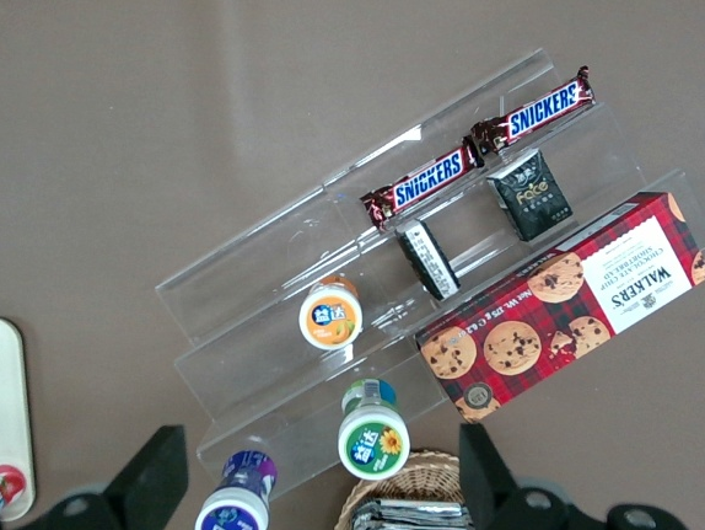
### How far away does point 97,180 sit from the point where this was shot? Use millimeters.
It's 572 millimeters away.

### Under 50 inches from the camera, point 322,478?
yes

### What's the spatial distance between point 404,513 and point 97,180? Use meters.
0.524 meters

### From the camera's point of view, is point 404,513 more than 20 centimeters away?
yes

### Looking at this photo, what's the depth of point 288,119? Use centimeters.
It's about 56.7 centimeters away.

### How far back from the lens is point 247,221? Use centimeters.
It's roughly 57.8 centimeters from the lens.

